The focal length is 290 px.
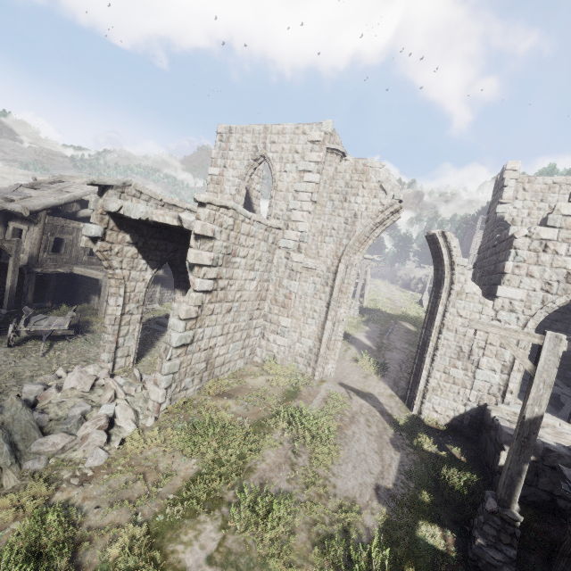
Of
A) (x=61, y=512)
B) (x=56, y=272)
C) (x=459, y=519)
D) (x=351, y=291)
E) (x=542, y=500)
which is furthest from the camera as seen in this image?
(x=56, y=272)

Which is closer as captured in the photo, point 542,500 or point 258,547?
point 258,547

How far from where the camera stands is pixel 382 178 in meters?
11.3

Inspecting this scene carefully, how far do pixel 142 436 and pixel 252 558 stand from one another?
162 inches

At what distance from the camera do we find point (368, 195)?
1153 cm

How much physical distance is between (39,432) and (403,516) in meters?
8.65

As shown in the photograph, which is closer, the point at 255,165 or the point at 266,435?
the point at 266,435

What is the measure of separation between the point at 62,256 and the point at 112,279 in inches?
405

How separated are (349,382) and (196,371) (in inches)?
251

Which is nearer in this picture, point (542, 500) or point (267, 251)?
point (542, 500)

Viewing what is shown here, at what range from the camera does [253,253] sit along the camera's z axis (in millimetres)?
11125

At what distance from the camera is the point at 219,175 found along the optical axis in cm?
1420

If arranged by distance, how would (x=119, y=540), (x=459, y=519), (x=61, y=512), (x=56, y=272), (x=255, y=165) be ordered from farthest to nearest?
(x=56, y=272)
(x=255, y=165)
(x=459, y=519)
(x=61, y=512)
(x=119, y=540)

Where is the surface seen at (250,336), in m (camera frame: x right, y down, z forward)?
(-1.52, 2.21, 12.29)

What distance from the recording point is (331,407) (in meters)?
10.0

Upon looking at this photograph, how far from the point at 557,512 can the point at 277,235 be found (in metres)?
11.9

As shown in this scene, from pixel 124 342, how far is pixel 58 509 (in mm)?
5885

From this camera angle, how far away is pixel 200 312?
29.9 feet

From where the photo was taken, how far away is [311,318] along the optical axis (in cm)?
1242

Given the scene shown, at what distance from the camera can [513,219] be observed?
46.1 feet

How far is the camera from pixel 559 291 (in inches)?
356

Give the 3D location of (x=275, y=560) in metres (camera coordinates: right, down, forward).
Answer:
(-0.18, 4.85, 5.04)

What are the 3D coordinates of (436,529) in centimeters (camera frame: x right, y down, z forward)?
(335, 541, 633)
